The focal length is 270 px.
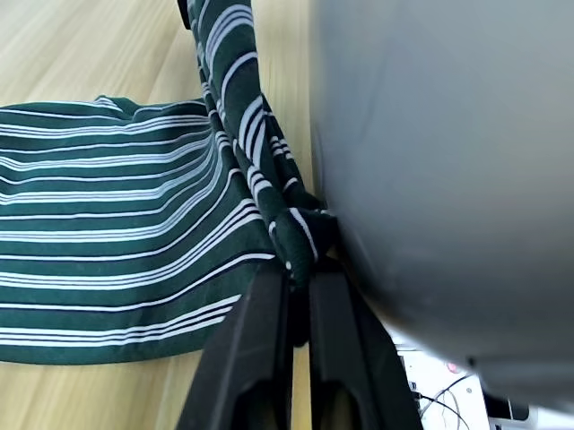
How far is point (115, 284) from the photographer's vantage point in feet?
0.529

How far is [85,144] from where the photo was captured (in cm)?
23.3

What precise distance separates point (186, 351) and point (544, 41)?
0.177 metres

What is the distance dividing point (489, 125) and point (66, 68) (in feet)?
1.396

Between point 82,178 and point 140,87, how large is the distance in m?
0.144

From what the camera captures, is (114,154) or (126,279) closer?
(126,279)

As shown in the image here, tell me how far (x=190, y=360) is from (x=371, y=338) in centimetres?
12.0

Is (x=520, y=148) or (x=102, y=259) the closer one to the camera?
(x=520, y=148)

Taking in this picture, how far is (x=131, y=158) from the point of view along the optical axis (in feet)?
0.737

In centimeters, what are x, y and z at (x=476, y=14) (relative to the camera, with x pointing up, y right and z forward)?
(5.6, 4.8, 6.9)

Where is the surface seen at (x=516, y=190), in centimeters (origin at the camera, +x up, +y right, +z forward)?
(1.1, 5.7, 6.9)

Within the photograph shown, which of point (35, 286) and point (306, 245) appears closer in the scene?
point (306, 245)

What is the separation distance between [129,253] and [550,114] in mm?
199

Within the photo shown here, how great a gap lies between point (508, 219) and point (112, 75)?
38.8 cm

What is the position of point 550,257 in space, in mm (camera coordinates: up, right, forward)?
(-7, 65, 68)

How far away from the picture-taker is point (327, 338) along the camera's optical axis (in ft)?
0.194

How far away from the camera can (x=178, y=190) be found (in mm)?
194

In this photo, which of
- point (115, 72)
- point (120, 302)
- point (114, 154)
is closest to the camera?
point (120, 302)

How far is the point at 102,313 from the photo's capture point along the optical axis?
6.02 inches

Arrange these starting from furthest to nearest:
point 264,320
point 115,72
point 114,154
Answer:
point 115,72
point 114,154
point 264,320

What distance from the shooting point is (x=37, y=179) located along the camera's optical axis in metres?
0.204

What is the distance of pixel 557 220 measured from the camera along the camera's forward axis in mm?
65

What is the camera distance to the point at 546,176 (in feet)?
0.212
